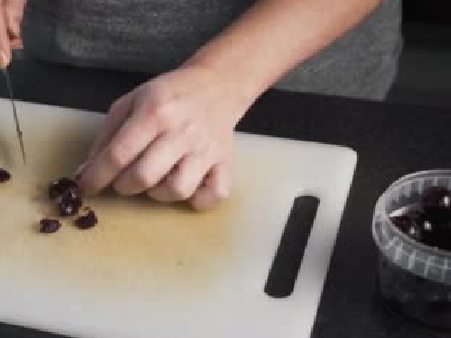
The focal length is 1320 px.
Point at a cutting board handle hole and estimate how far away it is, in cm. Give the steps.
Location: (291, 248)
Edges: (274, 297), (310, 196)
Apparent size = √((310 − 274)² + (297 − 196)²) = 107 px
Actual size ≈ 7.6 cm
Distance = focal length × actual size ÷ apparent size = 1320 × 7.6 ÷ 107 = 93.8 cm
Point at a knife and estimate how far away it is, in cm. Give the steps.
Location: (15, 112)
Edges: (5, 68), (25, 163)
Apparent size = √((25 − 5)² + (163 − 68)²) = 97 px
Actual size ≈ 7.5 cm
Distance = focal length × actual size ÷ apparent size = 1320 × 7.5 ÷ 97 = 102.1 cm
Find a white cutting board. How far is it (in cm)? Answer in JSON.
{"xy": [65, 268], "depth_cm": 90.8}
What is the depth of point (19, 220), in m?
0.955
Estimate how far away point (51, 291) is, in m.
0.889
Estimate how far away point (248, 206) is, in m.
0.958
